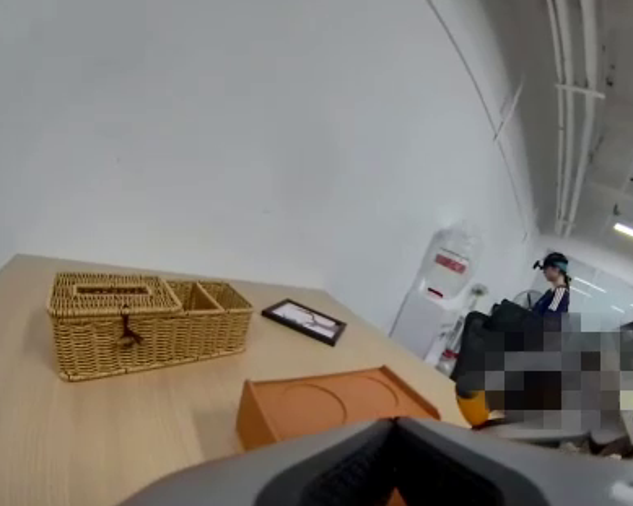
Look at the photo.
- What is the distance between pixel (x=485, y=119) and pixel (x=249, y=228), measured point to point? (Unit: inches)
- 63 inches
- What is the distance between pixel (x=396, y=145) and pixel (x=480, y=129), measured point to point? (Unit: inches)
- 33 inches
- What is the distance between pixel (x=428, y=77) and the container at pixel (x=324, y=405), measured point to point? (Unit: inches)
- 52 inches
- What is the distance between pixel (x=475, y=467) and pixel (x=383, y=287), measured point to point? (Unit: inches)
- 50 inches
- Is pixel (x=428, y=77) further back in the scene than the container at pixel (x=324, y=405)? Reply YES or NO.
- YES
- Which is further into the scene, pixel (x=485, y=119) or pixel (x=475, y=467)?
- pixel (x=485, y=119)
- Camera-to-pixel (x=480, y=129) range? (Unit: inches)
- 52 inches
